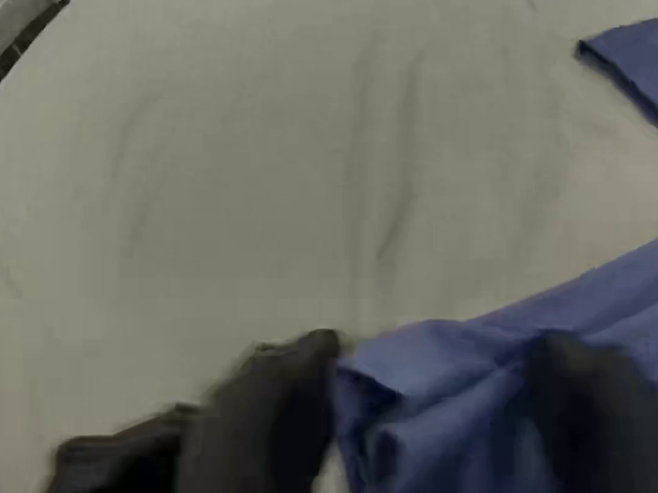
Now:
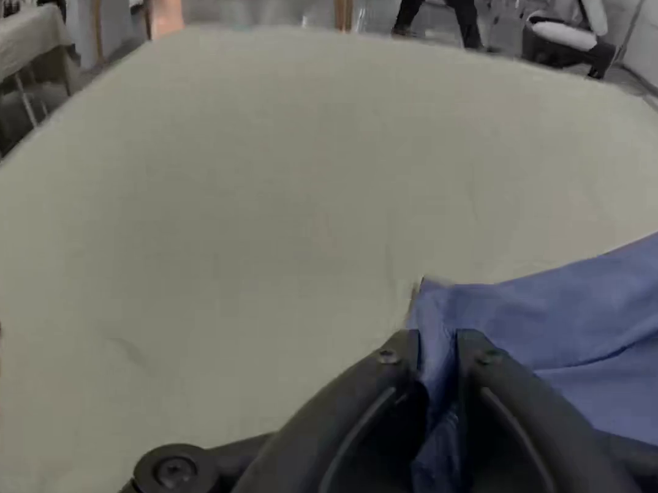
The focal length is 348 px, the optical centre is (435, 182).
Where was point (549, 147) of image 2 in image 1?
out of view
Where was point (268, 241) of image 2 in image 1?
[186, 75]
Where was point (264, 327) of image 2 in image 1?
[147, 207]
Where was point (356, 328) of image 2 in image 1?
[292, 186]
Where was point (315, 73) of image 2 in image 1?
out of view
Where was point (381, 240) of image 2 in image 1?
[362, 35]
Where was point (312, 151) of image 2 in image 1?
out of view
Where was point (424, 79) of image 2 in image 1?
out of view
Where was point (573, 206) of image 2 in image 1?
out of view
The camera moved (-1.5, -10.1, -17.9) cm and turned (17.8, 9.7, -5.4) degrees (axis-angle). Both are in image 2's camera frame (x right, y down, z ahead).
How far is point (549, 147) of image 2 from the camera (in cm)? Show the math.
In image 1: out of view, so can't triangulate
Depth ≈ 63.7 cm
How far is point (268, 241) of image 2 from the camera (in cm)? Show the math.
In image 1: (186, 75)
Lens distortion: too large to triangulate
Depth ≈ 36.2 cm
